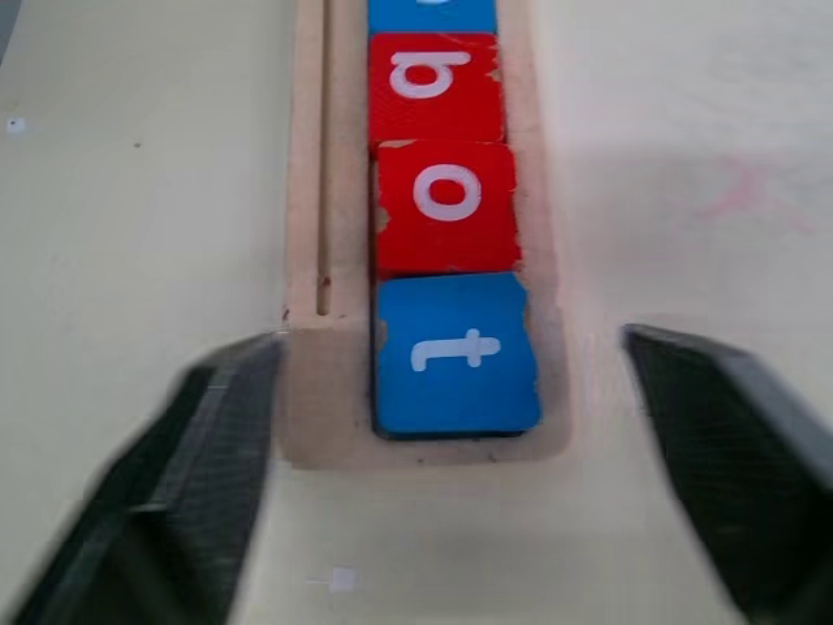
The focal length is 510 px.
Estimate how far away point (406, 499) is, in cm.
10.2
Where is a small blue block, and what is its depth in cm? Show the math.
Position in the image: (456, 367)
Edges: (450, 276), (459, 435)
Size in the image = √((459 - 450)² + (435 - 276)²) = 159 px
Real size ≈ 3.2 cm
Distance from the camera = focal length · real size / size in the image = 510 · 3.2 / 159 = 10.3 cm
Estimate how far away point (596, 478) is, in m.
0.10
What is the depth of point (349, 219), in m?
0.11
